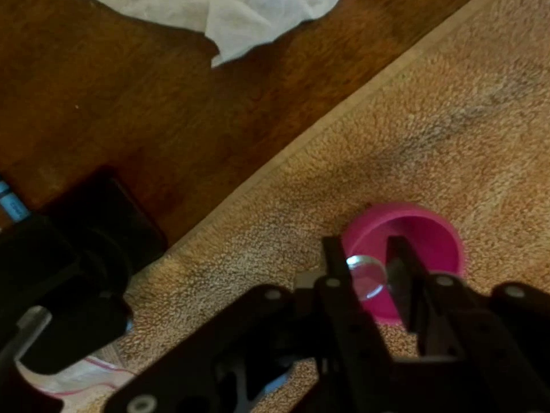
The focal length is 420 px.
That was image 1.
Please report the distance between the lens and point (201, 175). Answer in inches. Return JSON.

{"result_in": 8.5}

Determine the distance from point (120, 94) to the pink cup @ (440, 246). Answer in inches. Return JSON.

{"result_in": 6.6}

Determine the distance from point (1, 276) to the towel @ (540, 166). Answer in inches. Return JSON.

{"result_in": 9.8}

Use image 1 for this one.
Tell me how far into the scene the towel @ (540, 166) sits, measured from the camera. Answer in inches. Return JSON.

{"result_in": 8.6}

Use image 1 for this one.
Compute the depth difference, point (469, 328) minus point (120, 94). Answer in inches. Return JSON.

{"result_in": -4.1}

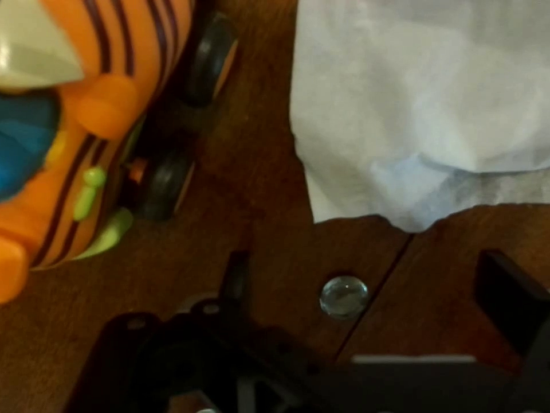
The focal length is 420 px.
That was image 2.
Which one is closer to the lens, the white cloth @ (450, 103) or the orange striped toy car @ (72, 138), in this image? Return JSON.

{"result": "orange striped toy car"}

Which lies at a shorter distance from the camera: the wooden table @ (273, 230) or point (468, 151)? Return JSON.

{"result": "point (468, 151)"}

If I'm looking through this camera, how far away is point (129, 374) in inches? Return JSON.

{"result_in": 3.5}

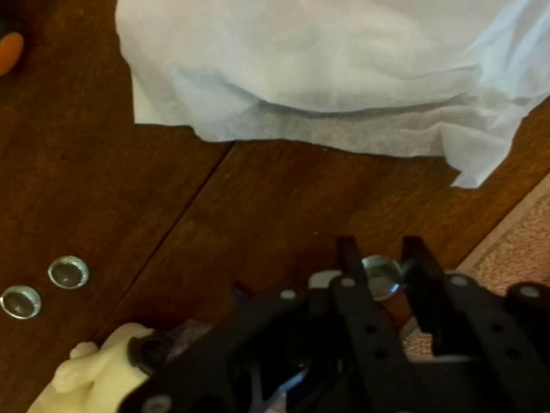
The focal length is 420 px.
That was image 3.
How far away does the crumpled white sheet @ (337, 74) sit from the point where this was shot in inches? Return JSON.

{"result_in": 7.0}

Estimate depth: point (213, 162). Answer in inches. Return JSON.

{"result_in": 8.2}

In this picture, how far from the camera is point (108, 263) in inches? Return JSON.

{"result_in": 9.0}

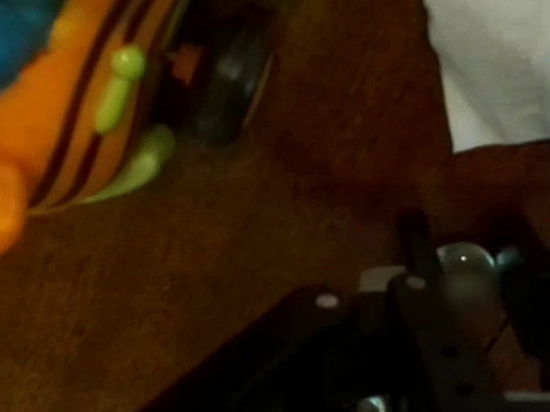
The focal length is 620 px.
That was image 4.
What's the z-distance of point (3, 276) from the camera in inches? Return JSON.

{"result_in": 7.3}

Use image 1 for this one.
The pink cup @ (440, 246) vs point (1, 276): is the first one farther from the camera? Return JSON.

{"result": true}

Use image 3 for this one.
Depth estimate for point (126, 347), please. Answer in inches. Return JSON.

{"result_in": 8.1}

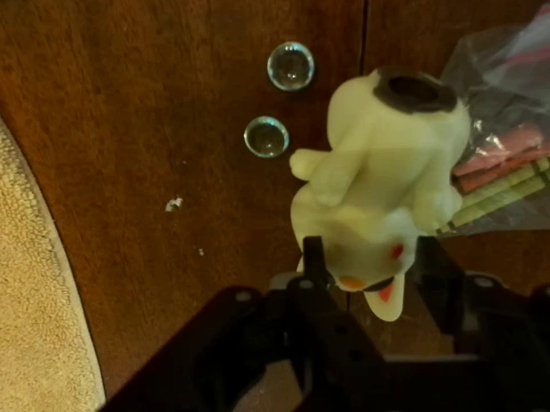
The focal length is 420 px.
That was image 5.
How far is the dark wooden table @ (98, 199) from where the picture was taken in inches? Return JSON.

{"result_in": 8.6}

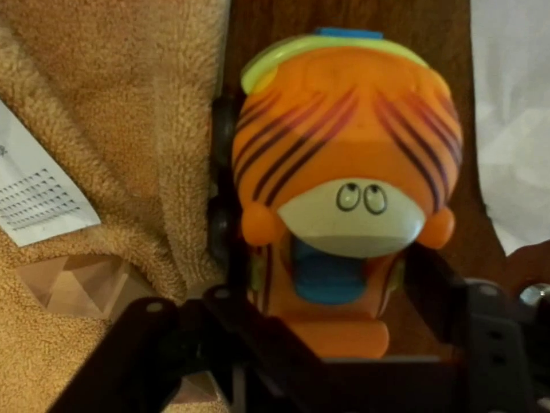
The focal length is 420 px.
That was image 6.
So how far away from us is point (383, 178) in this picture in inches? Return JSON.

{"result_in": 5.1}

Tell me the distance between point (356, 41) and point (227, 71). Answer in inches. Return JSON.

{"result_in": 2.2}

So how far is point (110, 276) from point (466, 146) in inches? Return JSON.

{"result_in": 6.7}

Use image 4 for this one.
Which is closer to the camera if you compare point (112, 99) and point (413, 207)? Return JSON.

{"result": "point (112, 99)"}

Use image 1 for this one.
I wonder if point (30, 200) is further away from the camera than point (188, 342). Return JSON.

{"result": true}

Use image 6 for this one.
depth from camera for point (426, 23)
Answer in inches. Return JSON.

{"result_in": 6.7}

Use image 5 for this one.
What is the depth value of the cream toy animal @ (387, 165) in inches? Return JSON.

{"result_in": 5.0}

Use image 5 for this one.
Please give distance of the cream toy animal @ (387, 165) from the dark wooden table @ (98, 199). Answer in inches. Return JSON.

{"result_in": 6.0}

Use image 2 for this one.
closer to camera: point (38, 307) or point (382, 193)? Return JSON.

{"result": "point (382, 193)"}

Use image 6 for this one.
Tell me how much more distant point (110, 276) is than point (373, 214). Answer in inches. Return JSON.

{"result_in": 1.9}

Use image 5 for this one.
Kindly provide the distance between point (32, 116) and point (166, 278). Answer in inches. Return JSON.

{"result_in": 4.2}

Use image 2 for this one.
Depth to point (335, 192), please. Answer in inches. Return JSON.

{"result_in": 6.3}

